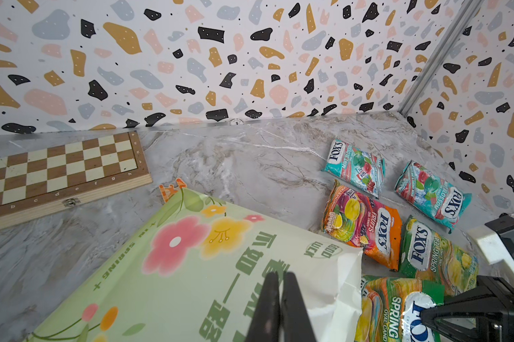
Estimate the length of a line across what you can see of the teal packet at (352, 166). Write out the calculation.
Actual span ≈ 14.2 cm
Opposite edges: (328, 156), (383, 179)
Apparent span = √((383 - 328)² + (179 - 156)²) = 60 px
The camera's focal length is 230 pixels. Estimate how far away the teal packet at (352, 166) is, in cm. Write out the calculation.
Distance = focal length · actual span / apparent span = 230 · 14.2 / 60 = 54.4 cm
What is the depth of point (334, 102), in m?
0.722
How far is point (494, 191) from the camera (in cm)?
62.9
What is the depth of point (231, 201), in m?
0.457
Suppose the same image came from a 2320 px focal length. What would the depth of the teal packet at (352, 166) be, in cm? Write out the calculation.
Distance = focal length · actual span / apparent span = 2320 · 14.2 / 60 = 549.1 cm
